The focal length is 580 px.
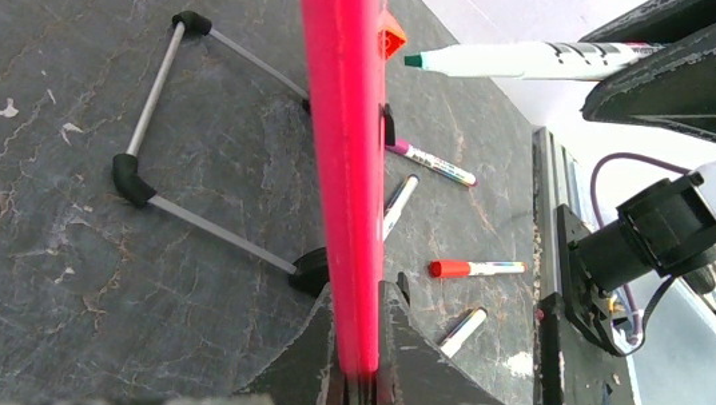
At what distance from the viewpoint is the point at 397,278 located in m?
0.37

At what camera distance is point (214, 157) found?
31.3 centimetres

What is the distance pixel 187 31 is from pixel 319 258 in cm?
16.4

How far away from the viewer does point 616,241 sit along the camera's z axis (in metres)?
0.57

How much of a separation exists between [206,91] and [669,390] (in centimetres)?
58.2

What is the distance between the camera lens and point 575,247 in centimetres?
61.0

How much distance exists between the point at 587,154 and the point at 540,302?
0.45 metres

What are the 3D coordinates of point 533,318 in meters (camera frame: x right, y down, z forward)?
(0.149, 0.099, 0.486)

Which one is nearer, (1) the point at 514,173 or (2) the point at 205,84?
(2) the point at 205,84

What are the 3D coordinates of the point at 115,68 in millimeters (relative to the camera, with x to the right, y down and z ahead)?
(-123, -67, 297)

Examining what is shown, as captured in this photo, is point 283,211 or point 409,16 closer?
point 283,211

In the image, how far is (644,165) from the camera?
0.87 m

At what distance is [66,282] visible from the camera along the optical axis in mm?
218

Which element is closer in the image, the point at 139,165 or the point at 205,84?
the point at 139,165

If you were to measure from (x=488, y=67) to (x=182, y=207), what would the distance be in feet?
0.58

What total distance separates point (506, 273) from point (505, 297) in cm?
3.4

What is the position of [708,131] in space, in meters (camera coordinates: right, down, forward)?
(0.109, -0.022, 0.177)

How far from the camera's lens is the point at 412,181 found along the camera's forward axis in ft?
1.45

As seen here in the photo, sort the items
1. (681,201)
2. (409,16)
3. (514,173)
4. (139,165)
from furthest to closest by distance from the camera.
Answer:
(409,16), (514,173), (681,201), (139,165)

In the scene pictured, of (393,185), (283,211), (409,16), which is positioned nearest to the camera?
(283,211)

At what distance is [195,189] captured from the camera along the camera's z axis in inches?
11.45

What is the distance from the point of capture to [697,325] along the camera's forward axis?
869 millimetres

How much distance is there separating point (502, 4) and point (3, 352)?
738 mm
